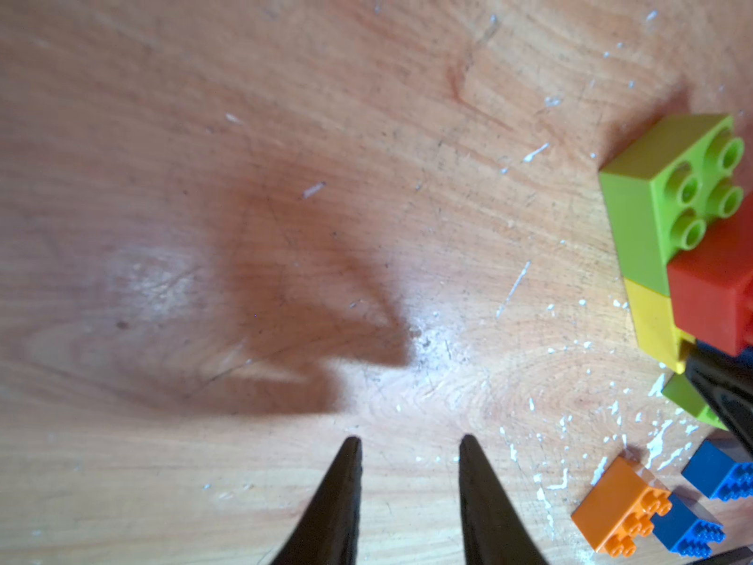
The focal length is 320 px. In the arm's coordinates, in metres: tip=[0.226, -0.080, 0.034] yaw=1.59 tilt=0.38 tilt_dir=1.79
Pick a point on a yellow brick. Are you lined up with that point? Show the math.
Yellow brick: pixel (666, 342)
Where the gripper would land: (387, 403)
Offset right in the image ≈ 0.123 m
Offset up in the image ≈ 0.004 m
Image right, in the arm's axes = (cos(yaw), sin(yaw)) = (cos(1.59), sin(1.59)) = (-0.019, 1.000)
Image up, in the arm's axes = (-sin(yaw), cos(yaw)) = (-1.000, -0.019)
Move = offset right × image right + offset up × image up = 0.123 × (-0.019, 1.000) + 0.004 × (-1.000, -0.019) = (-0.006, 0.123) m
Goal = tip + move = (0.226, -0.080) + (-0.006, 0.123) = (0.220, 0.043) m
Length of the move = √((-0.006)² + 0.123²) = 0.123 m
Lined up (within 0.02 m)? 0.123 ≥ 0.02, so no
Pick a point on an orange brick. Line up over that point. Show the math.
Orange brick: pixel (613, 514)
Where the gripper would land: (387, 403)
Offset right in the image ≈ 0.126 m
Offset up in the image ≈ -0.105 m
Image right, in the arm's axes = (cos(yaw), sin(yaw)) = (cos(1.59), sin(1.59)) = (-0.019, 1.000)
Image up, in the arm's axes = (-sin(yaw), cos(yaw)) = (-1.000, -0.019)
Move = offset right × image right + offset up × image up = 0.126 × (-0.019, 1.000) + (-0.105) × (-1.000, -0.019) = (0.103, 0.128) m
Goal = tip + move = (0.226, -0.080) + (0.103, 0.128) = (0.329, 0.048) m
Length of the move = √(0.103² + 0.128²) = 0.164 m
Already lined up (within 0.02 m)? 0.164 ≥ 0.02, so no
